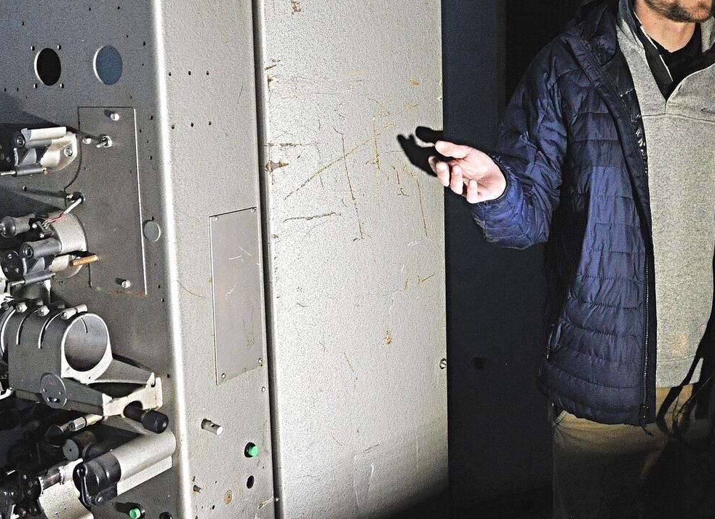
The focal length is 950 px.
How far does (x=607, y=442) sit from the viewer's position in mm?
1865

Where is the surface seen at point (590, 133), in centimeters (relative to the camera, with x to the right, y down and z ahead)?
(44, -24, 179)

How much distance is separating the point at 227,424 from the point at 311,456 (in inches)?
9.1

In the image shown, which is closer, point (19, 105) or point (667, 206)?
point (19, 105)

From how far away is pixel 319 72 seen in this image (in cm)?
165

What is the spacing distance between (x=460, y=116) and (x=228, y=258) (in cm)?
127

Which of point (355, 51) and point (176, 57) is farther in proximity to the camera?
point (355, 51)

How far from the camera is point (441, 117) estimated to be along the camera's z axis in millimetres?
1887

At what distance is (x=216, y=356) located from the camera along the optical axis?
1534mm

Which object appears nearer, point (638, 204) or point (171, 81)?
point (171, 81)

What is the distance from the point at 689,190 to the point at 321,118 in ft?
2.42

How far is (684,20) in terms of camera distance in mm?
1806

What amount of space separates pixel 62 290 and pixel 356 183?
1.80ft

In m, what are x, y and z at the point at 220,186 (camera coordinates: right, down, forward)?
(-0.22, -0.12, 1.50)

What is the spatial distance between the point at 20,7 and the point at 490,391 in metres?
1.81

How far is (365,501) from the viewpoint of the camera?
1862mm

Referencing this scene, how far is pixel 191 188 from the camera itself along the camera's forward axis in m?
1.44

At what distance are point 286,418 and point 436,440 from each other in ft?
1.38

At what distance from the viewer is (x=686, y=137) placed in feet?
5.96

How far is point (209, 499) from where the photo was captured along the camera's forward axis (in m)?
1.56

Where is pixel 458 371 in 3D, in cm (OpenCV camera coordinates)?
(29, 33, 276)
